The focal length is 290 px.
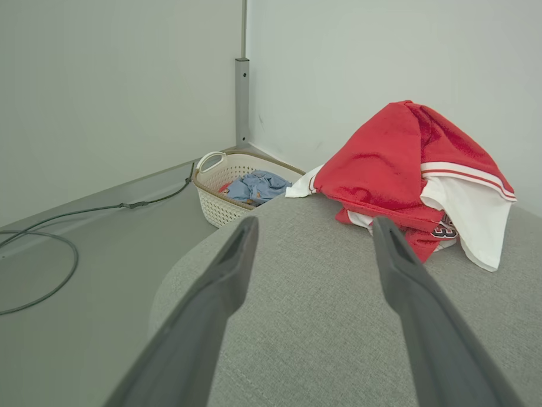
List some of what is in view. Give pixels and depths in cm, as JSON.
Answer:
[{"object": "floor", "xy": [83, 321], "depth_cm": 56.0}]

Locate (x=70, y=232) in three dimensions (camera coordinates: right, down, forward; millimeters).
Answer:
(-467, 68, 738)

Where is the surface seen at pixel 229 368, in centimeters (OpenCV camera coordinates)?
(-3.1, 12.3, 22.4)

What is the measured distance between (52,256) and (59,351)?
0.240 m

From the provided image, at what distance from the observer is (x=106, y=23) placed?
1.930ft

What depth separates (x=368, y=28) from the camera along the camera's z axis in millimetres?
626

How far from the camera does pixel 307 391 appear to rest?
213 millimetres

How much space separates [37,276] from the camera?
0.631 meters

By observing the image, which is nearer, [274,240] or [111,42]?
[274,240]

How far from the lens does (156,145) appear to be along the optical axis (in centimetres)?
79.9

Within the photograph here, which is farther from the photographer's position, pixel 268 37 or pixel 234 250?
pixel 268 37

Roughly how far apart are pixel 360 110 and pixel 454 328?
744mm

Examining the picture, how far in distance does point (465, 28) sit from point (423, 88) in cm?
13.6

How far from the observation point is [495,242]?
28.8 centimetres

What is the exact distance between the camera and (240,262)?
87 mm

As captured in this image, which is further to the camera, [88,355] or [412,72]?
[412,72]

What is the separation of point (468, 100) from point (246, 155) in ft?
1.941

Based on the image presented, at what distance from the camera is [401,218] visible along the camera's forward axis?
0.917ft
